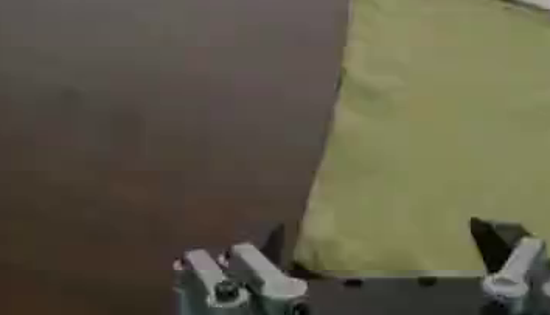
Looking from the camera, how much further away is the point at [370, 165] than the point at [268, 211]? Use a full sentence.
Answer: The camera's distance to the point at [370, 165] is greater than its distance to the point at [268, 211] by 4.1 cm.
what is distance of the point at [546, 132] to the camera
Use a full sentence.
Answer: The z-distance from the camera to the point at [546, 132] is 36.7 cm.
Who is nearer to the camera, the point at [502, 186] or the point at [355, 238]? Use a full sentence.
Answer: The nearer to the camera, of the point at [502, 186] and the point at [355, 238], is the point at [355, 238].
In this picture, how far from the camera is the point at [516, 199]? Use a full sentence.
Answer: In camera coordinates, the point at [516, 199] has a depth of 30.7 cm.
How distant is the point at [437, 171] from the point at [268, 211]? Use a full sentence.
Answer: A straight line from the point at [268, 211] to the point at [437, 171] would be 11.7 cm long.
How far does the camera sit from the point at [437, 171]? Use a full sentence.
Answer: The depth at the point at [437, 171] is 31.7 cm.
